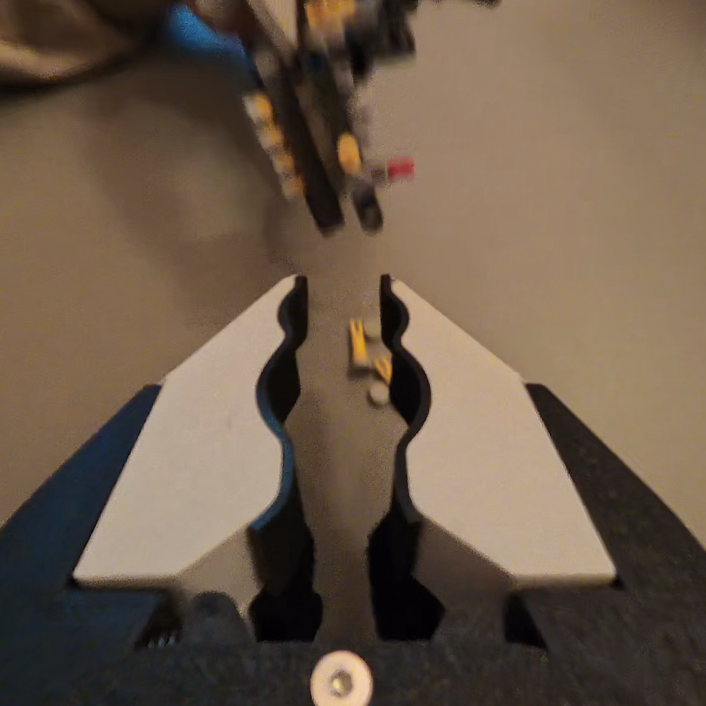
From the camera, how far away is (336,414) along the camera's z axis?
0.192 m

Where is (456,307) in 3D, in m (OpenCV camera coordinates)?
(0.042, -0.020, 0.210)

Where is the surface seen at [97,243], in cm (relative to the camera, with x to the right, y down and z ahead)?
(-11.5, -5.0, 22.5)

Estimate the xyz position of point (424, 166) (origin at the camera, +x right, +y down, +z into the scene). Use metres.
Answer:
(0.034, -0.090, 0.240)

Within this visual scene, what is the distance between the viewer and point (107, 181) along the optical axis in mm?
239

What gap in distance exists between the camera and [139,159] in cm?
24.5

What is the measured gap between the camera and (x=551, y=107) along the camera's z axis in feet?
0.833

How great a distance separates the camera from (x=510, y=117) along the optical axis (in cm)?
25.1

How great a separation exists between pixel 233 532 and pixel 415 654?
0.028 m

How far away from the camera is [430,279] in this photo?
21.5 cm

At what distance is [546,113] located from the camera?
0.827ft

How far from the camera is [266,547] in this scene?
71 mm

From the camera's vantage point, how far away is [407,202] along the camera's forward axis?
9.11 inches
